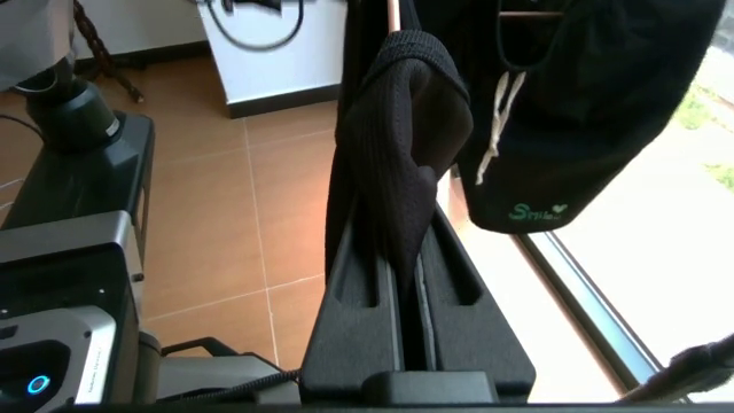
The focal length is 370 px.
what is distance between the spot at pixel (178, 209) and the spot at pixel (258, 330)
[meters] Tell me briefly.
Straight line: 0.677 m.
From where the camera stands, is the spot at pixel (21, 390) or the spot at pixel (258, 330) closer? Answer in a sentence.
The spot at pixel (21, 390) is in front.
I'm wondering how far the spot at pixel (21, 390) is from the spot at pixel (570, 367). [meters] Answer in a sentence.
The distance is about 1.159 m.
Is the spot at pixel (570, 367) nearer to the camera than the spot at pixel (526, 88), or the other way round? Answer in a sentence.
That's the spot at pixel (526, 88).
